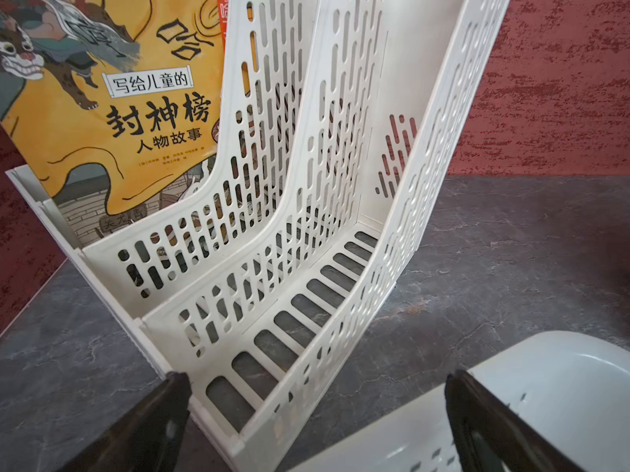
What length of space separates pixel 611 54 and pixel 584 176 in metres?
0.178

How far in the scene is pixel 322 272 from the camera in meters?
0.284

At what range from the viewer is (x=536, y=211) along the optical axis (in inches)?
15.27

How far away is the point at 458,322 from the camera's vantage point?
0.250 m

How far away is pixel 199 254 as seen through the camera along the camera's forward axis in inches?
10.20

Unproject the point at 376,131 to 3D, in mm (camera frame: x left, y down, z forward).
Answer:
(-62, -99, 267)

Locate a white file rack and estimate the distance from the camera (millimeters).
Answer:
(310, 265), 284 millimeters

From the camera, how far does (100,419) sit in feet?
0.609

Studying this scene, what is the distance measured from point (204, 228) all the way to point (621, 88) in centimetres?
65.1

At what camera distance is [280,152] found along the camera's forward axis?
11.39 inches

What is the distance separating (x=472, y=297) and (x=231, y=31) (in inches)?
12.21

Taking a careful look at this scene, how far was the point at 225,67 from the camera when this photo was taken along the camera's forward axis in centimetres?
20.3

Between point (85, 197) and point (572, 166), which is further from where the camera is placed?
point (572, 166)

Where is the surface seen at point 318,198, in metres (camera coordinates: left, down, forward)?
(-0.003, -0.032, 0.238)

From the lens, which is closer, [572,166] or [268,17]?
[268,17]

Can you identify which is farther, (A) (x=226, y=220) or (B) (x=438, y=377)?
(A) (x=226, y=220)

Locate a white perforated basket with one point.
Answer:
(555, 387)

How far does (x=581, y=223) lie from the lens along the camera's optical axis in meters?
0.368

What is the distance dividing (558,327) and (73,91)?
1.400 feet

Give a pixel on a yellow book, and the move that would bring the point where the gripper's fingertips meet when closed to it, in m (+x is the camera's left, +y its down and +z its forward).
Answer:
(113,114), offset (0.142, -0.130, 0.090)
